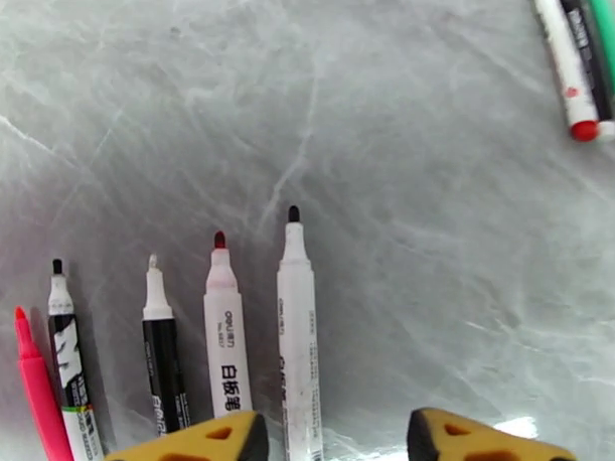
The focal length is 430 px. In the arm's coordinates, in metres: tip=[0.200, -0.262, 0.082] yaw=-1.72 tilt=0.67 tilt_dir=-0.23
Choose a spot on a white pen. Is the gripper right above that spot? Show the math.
White pen: at (299, 336)
Where the gripper would land: (331, 373)
Offset right in the picture ~ -0.014 m
Offset up in the picture ~ 0.017 m
Picture right, in the arm's axes = (cos(yaw), sin(yaw)) = (cos(-1.72), sin(-1.72)) = (-0.149, -0.989)
Picture up, in the arm's axes = (-sin(yaw), cos(yaw)) = (0.989, -0.149)
Move = offset right * picture right + offset up * picture up = -0.014 * (-0.149, -0.989) + 0.017 * (0.989, -0.149) = (0.019, 0.011) m
Target = tip + move = (0.200, -0.262) + (0.019, 0.011) = (0.219, -0.251) m
Distance to move = sqrt(0.019**2 + 0.011**2) = 0.022 m
Lined up (within 0.02 m)? 0.022 >= 0.02, so no
